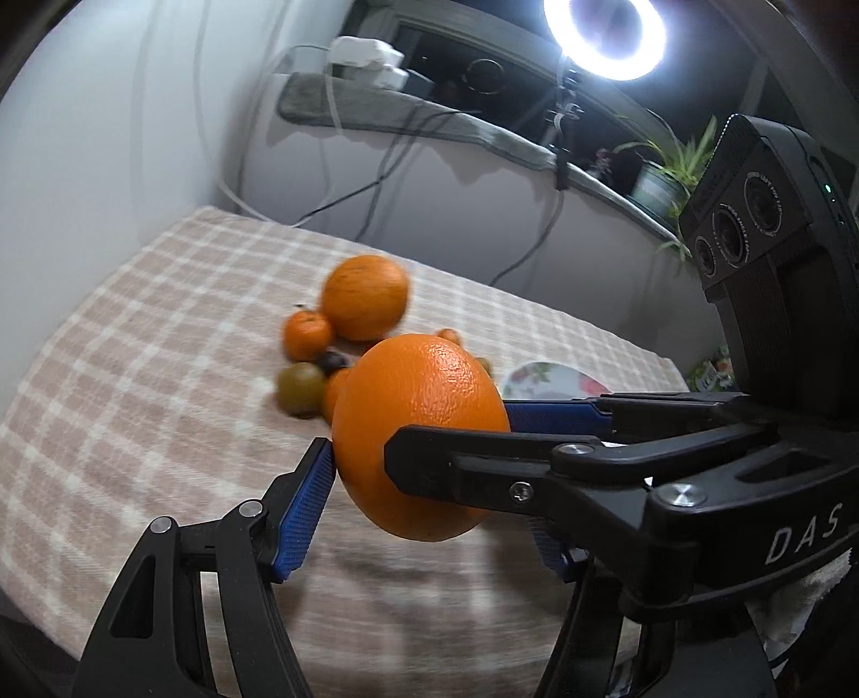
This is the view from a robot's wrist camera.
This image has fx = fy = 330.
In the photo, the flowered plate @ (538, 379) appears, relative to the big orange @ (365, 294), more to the right.
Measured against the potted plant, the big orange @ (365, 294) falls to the left in the image.
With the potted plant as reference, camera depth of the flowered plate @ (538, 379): closer.
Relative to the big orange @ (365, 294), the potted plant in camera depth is farther.
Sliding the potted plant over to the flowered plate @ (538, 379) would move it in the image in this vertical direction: down.
